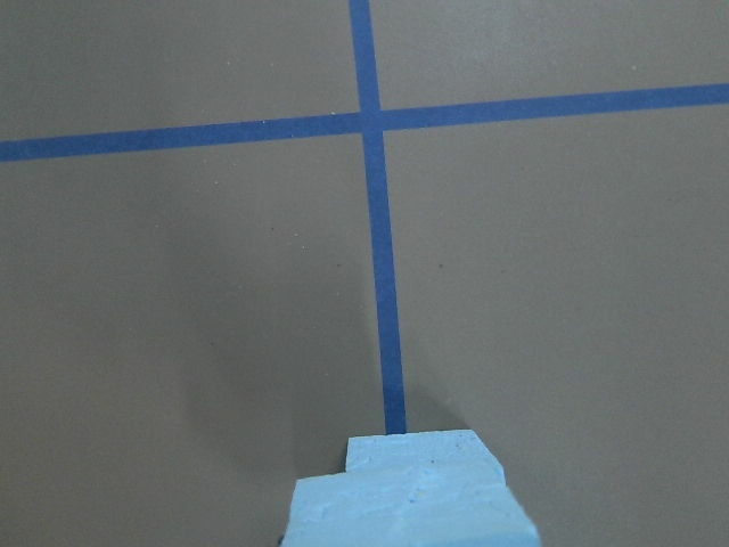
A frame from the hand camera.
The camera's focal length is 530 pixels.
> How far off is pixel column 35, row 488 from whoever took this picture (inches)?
Around 9.6 inches.
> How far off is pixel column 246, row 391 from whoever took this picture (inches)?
Around 9.7 inches.
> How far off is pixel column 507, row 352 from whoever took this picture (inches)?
Around 9.8 inches.
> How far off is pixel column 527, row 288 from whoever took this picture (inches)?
Around 9.8 inches.
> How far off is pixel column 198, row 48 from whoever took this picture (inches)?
Around 9.8 inches.
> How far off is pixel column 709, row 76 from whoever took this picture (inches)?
Around 9.9 inches.
